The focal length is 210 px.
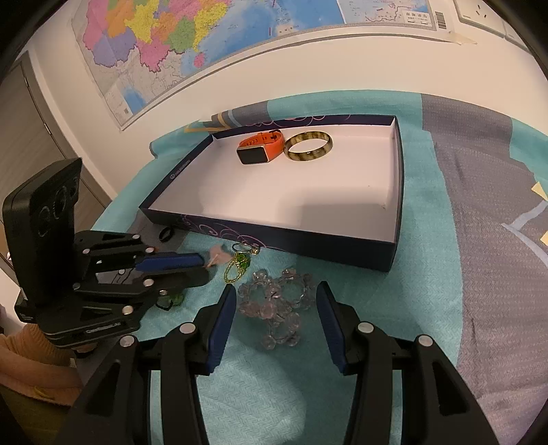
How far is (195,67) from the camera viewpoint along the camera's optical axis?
30.2cm

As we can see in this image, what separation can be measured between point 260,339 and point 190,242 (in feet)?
0.425

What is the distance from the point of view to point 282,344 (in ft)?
0.389

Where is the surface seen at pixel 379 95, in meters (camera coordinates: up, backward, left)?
(0.207, -0.228, -0.152)

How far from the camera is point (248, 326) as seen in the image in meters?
0.133

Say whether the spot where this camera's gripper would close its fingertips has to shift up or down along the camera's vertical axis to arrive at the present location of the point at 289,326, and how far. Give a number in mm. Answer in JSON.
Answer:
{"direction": "down", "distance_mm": 20}

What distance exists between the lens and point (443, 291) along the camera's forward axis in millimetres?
99

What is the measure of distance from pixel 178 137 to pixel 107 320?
50.1cm

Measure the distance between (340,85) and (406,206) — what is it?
23.5 centimetres

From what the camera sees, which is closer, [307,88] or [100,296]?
[100,296]

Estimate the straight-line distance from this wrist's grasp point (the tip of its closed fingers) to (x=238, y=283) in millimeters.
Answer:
41

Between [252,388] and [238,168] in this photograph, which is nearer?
[252,388]

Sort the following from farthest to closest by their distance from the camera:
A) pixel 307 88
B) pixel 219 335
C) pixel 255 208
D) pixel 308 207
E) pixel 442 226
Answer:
1. pixel 307 88
2. pixel 255 208
3. pixel 308 207
4. pixel 442 226
5. pixel 219 335

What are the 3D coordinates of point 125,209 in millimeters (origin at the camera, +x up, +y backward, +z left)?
(58, -355, 310)

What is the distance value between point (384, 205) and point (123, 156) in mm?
999

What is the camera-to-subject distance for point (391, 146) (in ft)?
0.657

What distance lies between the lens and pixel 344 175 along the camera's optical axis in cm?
19.4

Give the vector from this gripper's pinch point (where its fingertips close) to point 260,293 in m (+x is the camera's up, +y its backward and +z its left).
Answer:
(-0.004, -0.018, 0.011)

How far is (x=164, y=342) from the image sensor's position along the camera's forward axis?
6.6cm

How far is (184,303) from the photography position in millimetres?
163

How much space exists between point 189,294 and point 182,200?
0.152 meters

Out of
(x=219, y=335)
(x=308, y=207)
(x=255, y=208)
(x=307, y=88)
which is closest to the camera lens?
(x=219, y=335)

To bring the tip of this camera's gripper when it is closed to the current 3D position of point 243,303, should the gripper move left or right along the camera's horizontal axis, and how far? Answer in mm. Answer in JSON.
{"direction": "left", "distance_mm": 24}

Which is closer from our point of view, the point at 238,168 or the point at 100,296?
the point at 100,296

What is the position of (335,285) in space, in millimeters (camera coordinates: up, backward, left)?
(-32, -132, -40)

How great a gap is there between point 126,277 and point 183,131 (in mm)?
388

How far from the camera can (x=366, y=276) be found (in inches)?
5.03
